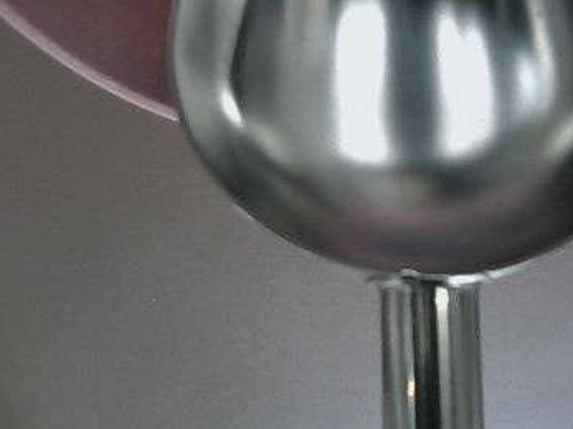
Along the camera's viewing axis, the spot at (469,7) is 11 cm out.
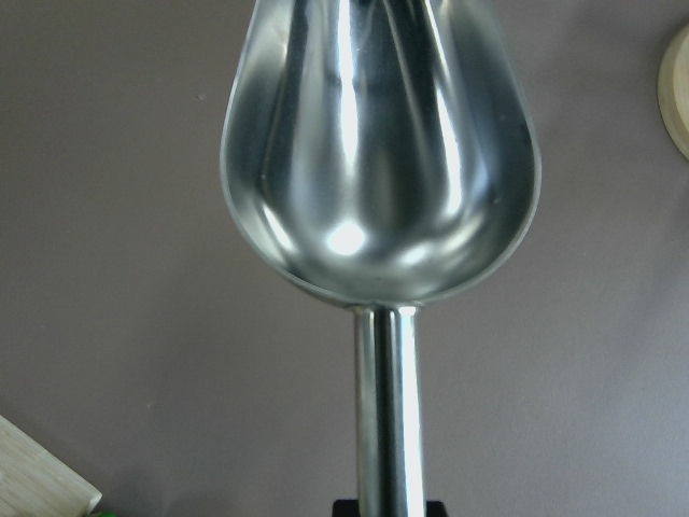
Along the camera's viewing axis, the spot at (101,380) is 36 cm out.
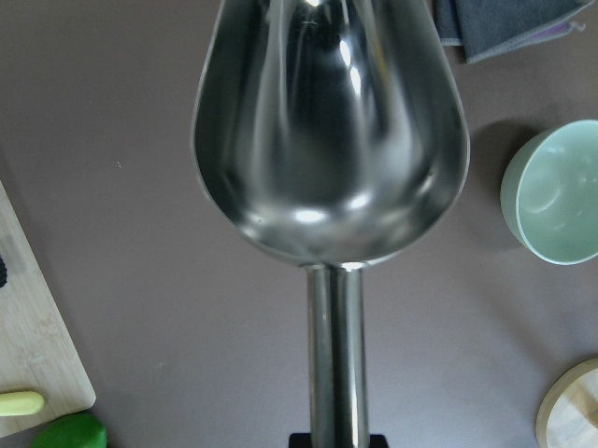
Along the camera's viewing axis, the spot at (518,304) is 47 cm out.
